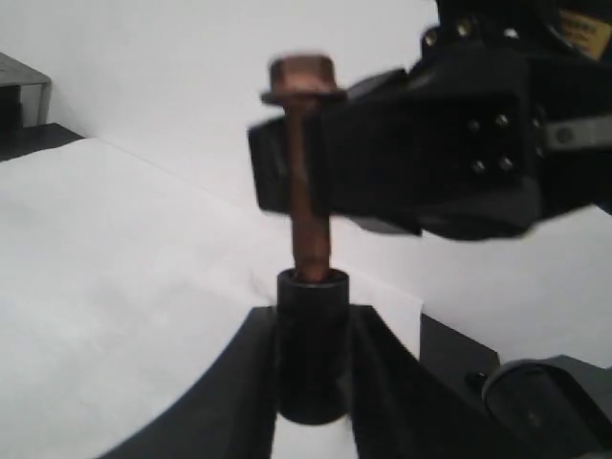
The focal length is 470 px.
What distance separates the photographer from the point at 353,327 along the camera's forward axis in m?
0.103

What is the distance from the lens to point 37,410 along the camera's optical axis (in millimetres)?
352

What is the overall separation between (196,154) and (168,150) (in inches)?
1.85

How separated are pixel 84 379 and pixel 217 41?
1.439 feet

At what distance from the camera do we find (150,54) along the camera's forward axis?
0.667 meters

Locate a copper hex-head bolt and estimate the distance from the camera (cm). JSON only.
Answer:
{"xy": [304, 191], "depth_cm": 11.2}

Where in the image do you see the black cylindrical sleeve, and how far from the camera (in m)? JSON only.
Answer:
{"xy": [311, 326], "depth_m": 0.104}

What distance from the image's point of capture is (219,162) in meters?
0.692

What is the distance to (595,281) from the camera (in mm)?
595

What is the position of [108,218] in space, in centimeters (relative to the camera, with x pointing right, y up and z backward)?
(-24.8, -1.2, -59.5)

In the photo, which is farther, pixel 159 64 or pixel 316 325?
pixel 159 64

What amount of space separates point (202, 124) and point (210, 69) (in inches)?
3.13

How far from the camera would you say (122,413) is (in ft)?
1.236

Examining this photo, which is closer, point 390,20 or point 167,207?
point 390,20

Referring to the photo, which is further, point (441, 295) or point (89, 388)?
point (441, 295)

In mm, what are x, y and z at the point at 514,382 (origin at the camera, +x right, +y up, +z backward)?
(165, -137, -378)

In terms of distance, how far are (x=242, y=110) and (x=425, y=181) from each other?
0.562 metres

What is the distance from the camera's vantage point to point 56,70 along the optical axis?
0.722 metres

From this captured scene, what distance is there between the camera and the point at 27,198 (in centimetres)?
56.8
